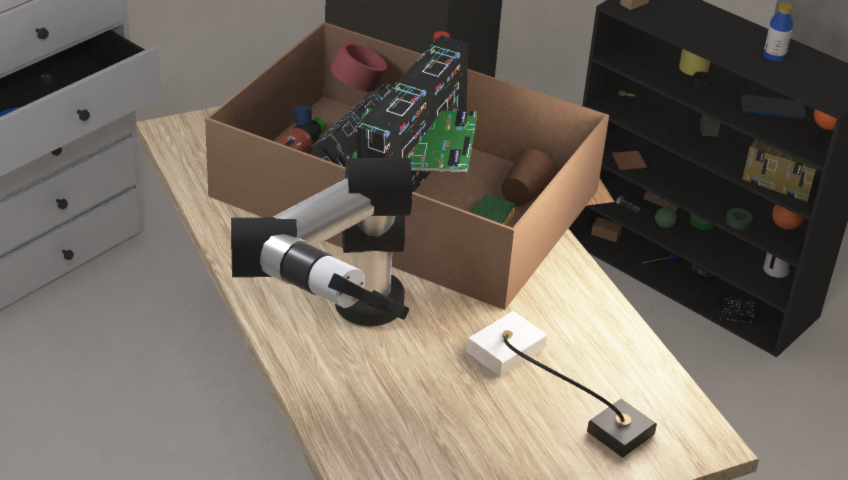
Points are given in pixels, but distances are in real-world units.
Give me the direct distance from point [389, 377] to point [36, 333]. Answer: 5.5 feet
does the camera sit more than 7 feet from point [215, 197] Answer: yes
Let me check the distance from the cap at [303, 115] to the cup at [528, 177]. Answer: 1.5 feet
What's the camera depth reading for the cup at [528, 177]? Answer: 8.9 feet
